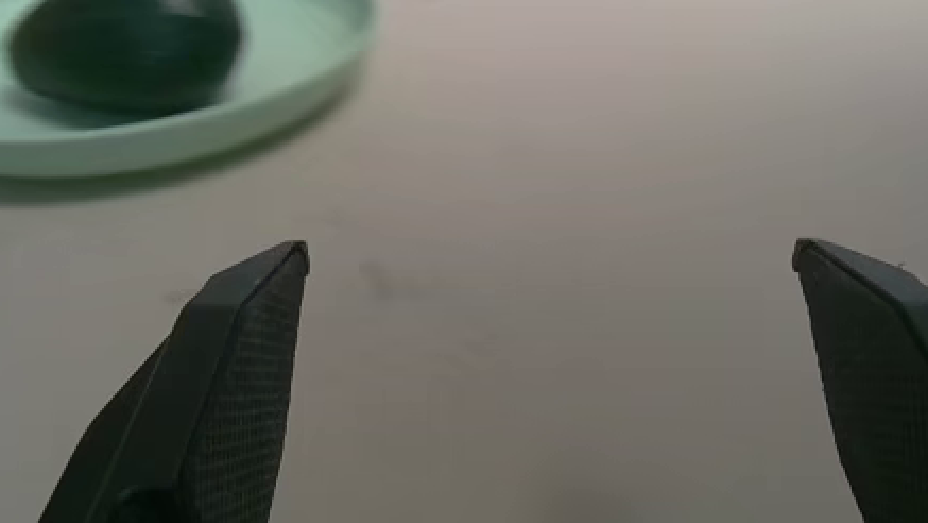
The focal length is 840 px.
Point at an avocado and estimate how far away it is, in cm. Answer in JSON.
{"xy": [126, 30], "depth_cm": 25.1}
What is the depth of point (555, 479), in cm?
16.7
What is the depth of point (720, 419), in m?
0.180
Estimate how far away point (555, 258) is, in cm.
22.7
